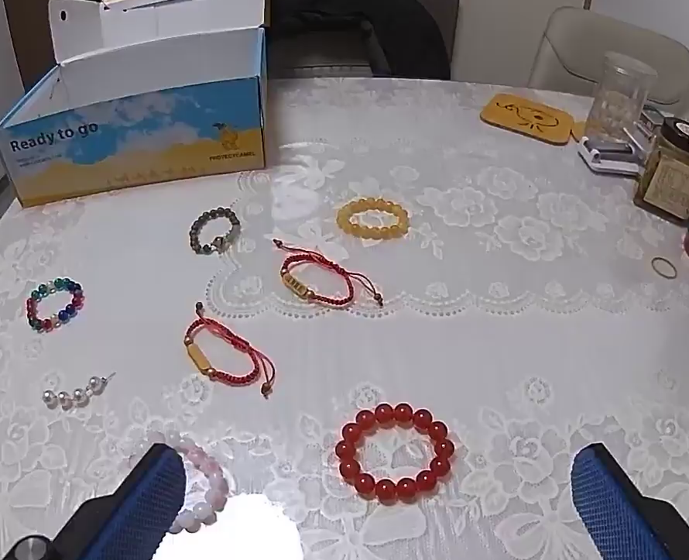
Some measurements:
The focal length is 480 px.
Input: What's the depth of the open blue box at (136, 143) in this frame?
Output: 499 mm.
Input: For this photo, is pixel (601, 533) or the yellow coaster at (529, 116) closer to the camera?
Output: Pixel (601, 533).
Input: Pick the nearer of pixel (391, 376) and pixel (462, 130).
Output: Pixel (391, 376).
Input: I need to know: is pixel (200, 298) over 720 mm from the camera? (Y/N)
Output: N.
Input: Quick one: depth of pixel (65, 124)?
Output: 460 mm.
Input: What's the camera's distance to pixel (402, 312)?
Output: 393 mm.
